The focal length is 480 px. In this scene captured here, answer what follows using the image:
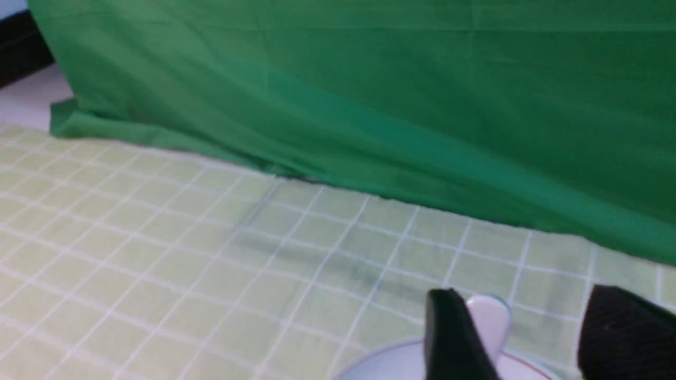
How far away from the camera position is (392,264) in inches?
14.96

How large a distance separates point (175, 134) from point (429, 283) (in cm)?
34.0

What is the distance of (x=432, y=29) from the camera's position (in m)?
0.359

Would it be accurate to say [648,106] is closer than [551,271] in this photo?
Yes

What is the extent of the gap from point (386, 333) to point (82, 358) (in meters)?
0.222

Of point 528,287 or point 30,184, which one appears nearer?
point 528,287

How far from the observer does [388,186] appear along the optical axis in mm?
439

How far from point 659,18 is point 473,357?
11.79 inches

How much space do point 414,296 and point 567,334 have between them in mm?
105

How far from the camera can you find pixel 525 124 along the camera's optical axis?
372mm

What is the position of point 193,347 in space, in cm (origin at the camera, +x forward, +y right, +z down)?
(34.7, -11.1, 10.7)

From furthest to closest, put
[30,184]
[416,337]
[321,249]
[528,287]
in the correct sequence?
1. [30,184]
2. [321,249]
3. [528,287]
4. [416,337]

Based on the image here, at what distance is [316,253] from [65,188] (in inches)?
11.64

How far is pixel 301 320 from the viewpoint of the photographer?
1.153 feet

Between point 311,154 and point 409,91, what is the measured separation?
0.413 feet

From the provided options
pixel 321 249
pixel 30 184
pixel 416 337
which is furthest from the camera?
pixel 30 184

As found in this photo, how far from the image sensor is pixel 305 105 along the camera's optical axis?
1.488 ft

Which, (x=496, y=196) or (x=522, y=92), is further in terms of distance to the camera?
(x=496, y=196)

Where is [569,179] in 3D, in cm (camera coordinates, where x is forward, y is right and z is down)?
(38.1, 17.6, -1.6)

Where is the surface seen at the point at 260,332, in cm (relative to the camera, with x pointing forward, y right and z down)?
(34.9, -6.3, 9.7)

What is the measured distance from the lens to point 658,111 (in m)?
0.323

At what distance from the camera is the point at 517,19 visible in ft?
1.072

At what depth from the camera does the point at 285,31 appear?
416 millimetres
